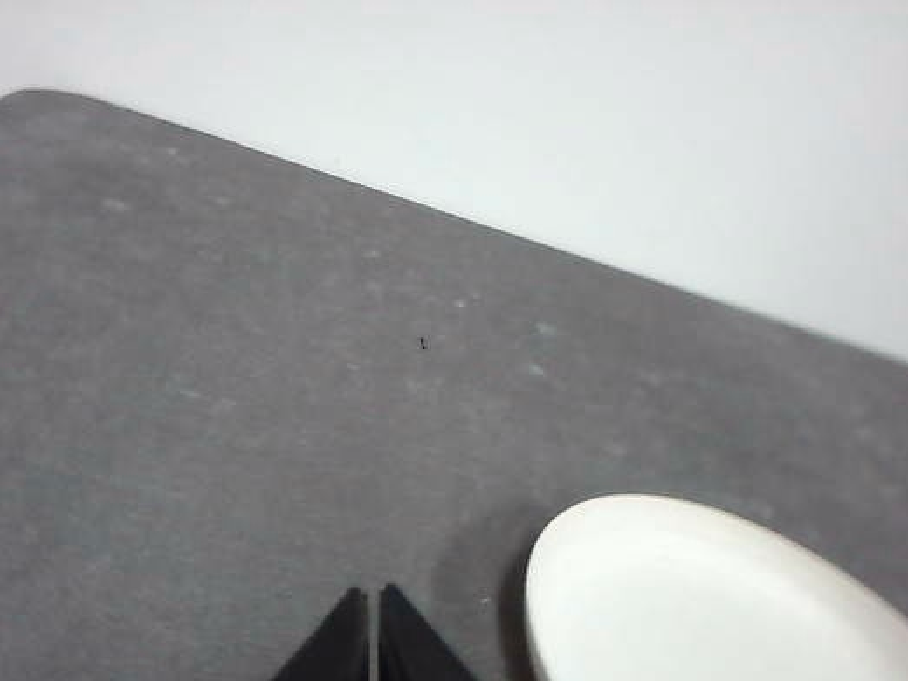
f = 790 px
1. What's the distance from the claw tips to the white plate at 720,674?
about 25.0 cm
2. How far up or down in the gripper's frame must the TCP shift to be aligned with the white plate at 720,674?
down: 13.6 cm
